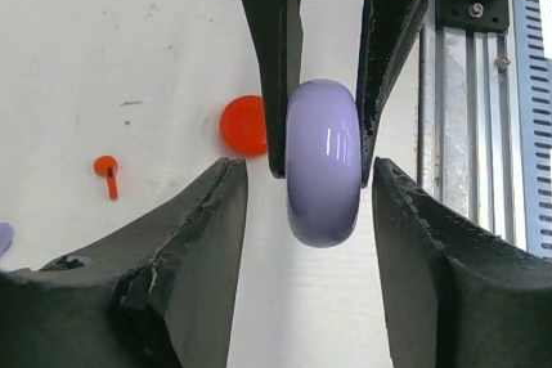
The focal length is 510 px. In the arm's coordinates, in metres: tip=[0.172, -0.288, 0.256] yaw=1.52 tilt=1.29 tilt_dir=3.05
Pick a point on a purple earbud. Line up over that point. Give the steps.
Purple earbud: pixel (0, 236)
Where the gripper would land: (308, 170)
Error right in the picture ≈ -0.182 m
Error up in the picture ≈ 0.012 m, after correcting for the viewing angle (in raw pixels, the point is below the landing spot)
Picture right, in the arm's axes = (cos(yaw), sin(yaw)) = (cos(1.52), sin(1.52)) = (0.051, 0.999)
Picture up, in the arm's axes = (-sin(yaw), cos(yaw)) = (-0.999, 0.051)
Move = error right × picture right + error up × picture up = -0.182 × (0.051, 0.999) + 0.012 × (-0.999, 0.051) = (-0.021, -0.181) m
New position = tip + move = (0.172, -0.288) + (-0.021, -0.181) = (0.151, -0.469) m
Length of the move = √((-0.021)² + (-0.181)²) = 0.182 m
Already lined up (within 0.02 m)? 0.182 ≥ 0.02, so no
